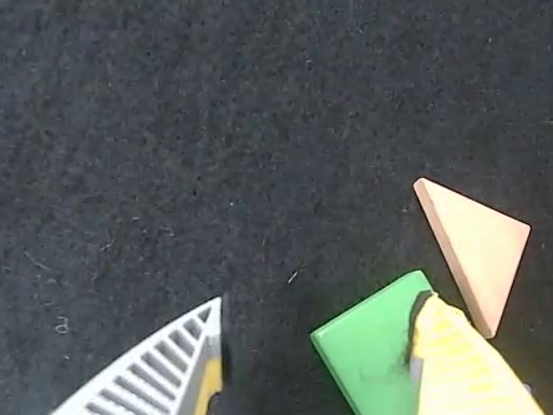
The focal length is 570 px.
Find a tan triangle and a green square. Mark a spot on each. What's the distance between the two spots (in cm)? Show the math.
Tan triangle: at (478, 249), depth ≈ 16.4 cm
Green square: at (364, 367), depth ≈ 14.4 cm
Offset in the image plane ≈ 4.7 cm
Depth offset = 16.4 − 14.4 = 2.0 cm
Straight-line distance = √(offset in the image plane² + depth offset²) = √(4.7² + 2.0²) = 5.1 cm
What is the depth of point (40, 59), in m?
0.17
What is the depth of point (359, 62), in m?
0.18
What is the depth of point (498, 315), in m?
0.16
